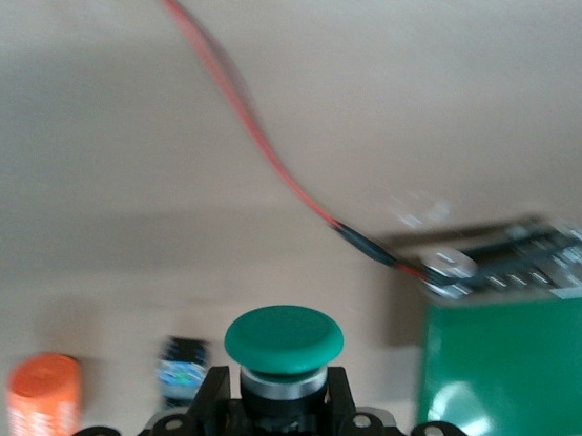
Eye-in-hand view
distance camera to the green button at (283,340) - 12.8 cm
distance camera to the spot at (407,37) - 24.7 cm
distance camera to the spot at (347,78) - 25.5 cm
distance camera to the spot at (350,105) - 26.2 cm
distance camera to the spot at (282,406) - 12.0 cm
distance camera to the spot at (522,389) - 28.7 cm
